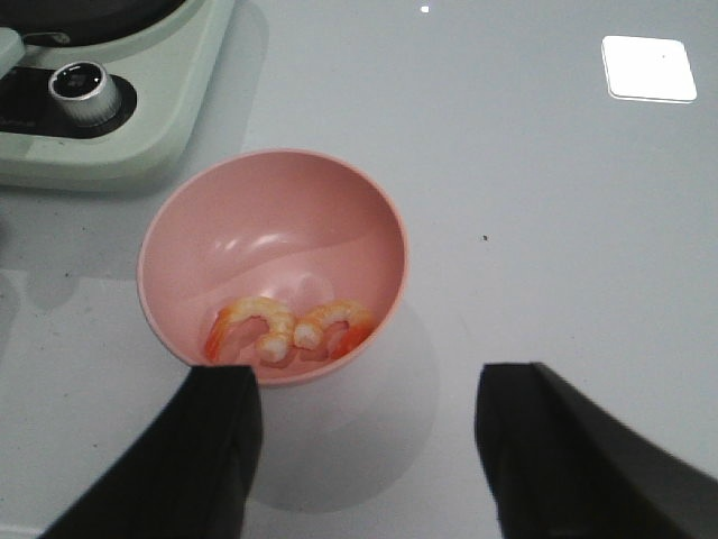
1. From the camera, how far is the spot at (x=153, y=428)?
It's roughly 8.9 centimeters from the lens.
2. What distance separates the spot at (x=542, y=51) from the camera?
About 43.7 centimeters.
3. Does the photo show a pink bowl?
yep
